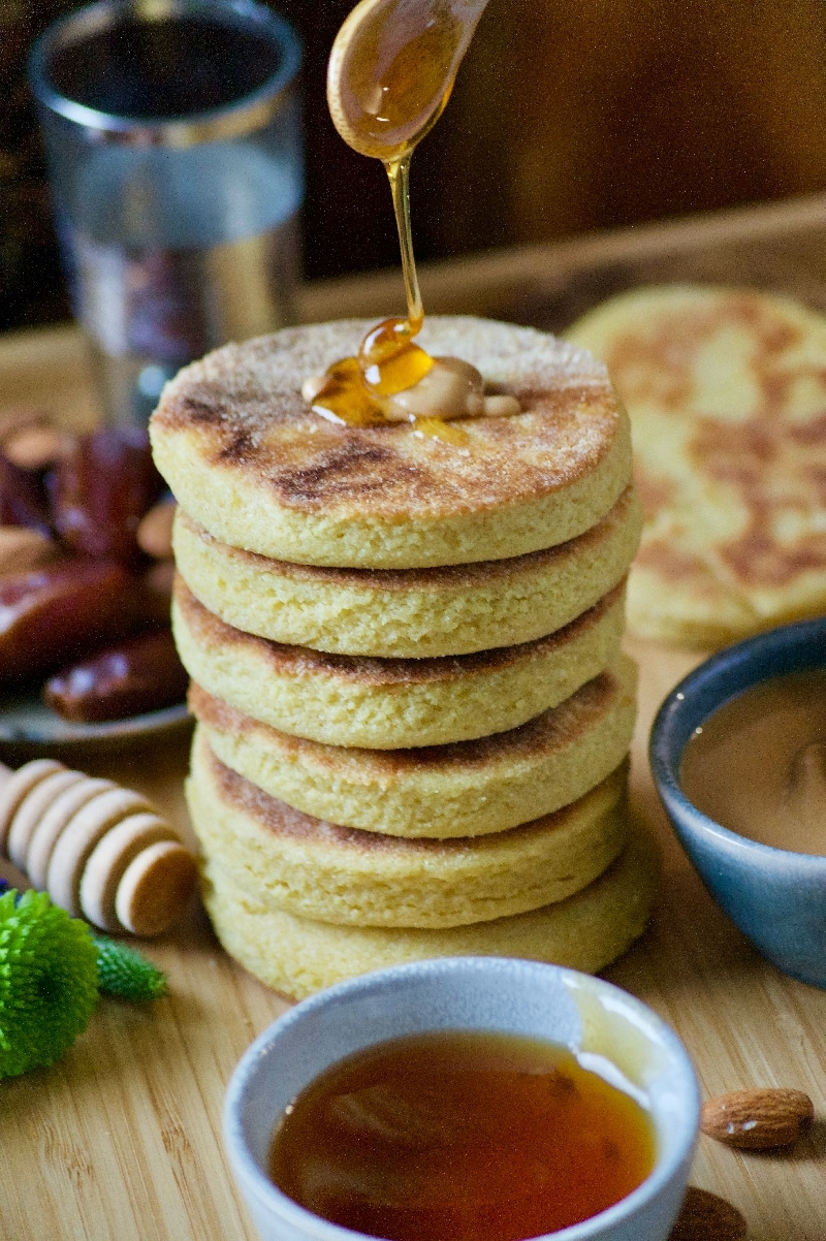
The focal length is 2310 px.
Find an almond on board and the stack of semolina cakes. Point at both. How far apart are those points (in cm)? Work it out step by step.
Almond on board: pixel (757, 1117), depth ≈ 45.1 cm
Stack of semolina cakes: pixel (408, 661), depth ≈ 45.1 cm
Gap across the image ≈ 11.2 cm
Depth gap = 45.1 - 45.1 = 0.0 cm
Total distance = √(gap across the image² + depth gap²) = √(11.2² + 0.0²) = 11.2 cm
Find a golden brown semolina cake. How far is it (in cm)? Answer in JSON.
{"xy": [392, 466], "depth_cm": 44.7}
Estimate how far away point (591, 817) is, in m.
0.482
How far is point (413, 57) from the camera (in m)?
0.436
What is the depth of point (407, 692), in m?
0.447
